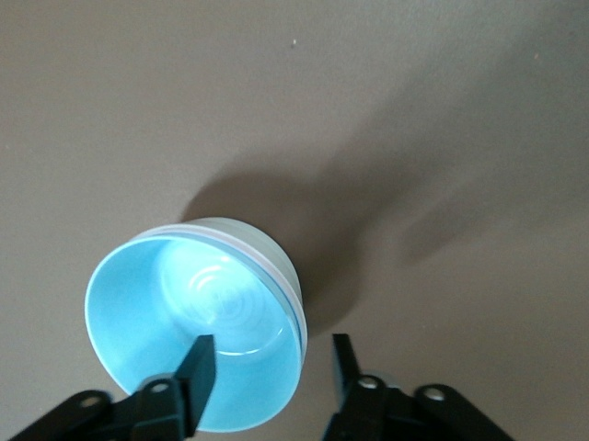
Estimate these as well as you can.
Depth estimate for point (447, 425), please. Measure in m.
0.092
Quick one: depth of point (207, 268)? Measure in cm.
20.4
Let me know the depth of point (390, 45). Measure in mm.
170
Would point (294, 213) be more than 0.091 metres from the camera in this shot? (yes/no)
yes
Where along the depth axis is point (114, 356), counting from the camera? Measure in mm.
182
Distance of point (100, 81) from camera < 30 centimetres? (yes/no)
yes
